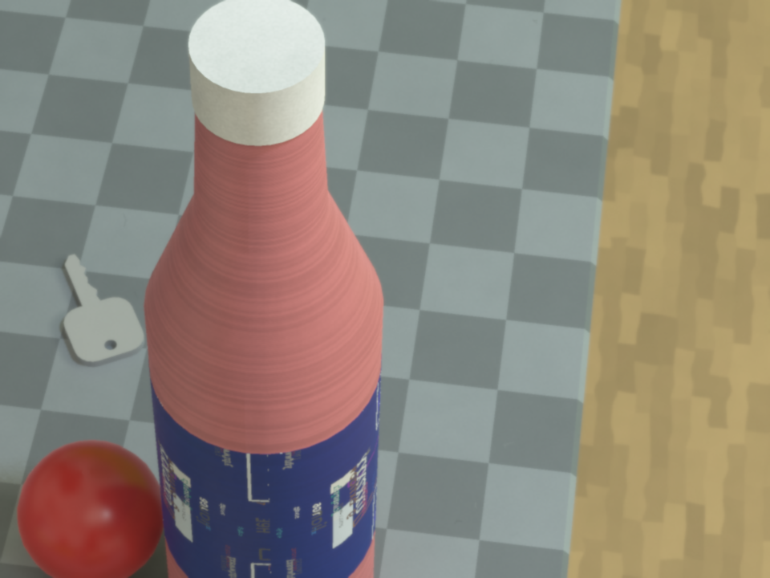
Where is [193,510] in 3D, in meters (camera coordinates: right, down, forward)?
(-0.050, 0.058, 0.627)

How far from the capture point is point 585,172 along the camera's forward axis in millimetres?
808

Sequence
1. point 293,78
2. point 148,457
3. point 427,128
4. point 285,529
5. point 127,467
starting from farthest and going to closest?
point 427,128
point 148,457
point 127,467
point 285,529
point 293,78

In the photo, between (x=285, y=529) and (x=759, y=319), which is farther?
(x=759, y=319)

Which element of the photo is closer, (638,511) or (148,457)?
(148,457)

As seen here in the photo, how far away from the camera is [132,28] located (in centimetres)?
84.5

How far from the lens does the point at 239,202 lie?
1.781 ft

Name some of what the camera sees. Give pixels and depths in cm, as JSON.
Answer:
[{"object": "bottle", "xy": [264, 322], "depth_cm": 56.5}, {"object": "key", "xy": [99, 323], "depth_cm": 76.0}]

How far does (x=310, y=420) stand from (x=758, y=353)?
3.202 feet

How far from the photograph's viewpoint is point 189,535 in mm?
640

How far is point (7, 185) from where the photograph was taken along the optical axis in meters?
0.80

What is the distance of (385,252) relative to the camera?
2.574 feet

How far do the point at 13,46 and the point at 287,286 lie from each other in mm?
310

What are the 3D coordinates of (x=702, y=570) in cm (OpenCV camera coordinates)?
(19.0, 16.9, 142.7)

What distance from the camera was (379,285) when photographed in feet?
1.96

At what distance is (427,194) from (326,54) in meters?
0.07

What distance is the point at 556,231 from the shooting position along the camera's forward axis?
2.598 feet

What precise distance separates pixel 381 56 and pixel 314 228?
0.952ft
